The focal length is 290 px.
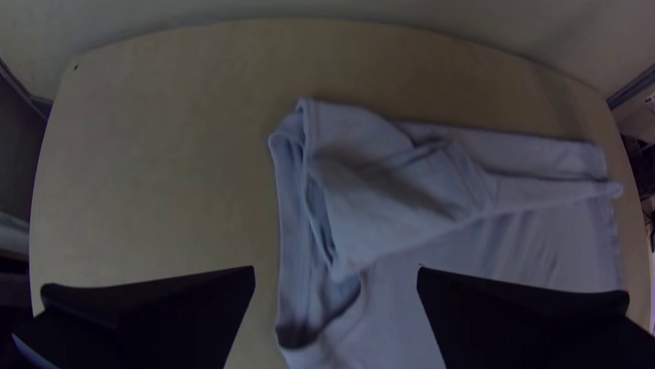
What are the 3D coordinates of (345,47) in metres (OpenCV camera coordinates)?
(0.021, -0.173, 0.330)

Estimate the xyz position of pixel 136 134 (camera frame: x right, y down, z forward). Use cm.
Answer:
(-20.0, -5.5, 24.7)

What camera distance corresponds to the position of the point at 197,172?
9.72 inches

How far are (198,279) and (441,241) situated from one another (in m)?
0.248

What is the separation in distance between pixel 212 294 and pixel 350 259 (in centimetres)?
16.3

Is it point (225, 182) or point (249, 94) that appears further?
point (249, 94)

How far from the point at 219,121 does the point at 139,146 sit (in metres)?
0.089

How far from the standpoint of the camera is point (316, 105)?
26.4cm

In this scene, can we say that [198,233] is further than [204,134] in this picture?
No

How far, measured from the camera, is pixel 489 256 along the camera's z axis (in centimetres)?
26.8

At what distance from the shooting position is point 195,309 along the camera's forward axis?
6.3 centimetres

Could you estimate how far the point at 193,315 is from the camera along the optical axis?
62mm

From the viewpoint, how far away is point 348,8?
34.5 centimetres

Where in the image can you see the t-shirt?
[404,198]

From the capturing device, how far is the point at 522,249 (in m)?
0.279

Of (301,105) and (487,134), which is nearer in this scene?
(301,105)

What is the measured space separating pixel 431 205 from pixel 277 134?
0.500 feet

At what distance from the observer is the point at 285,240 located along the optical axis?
0.240 m
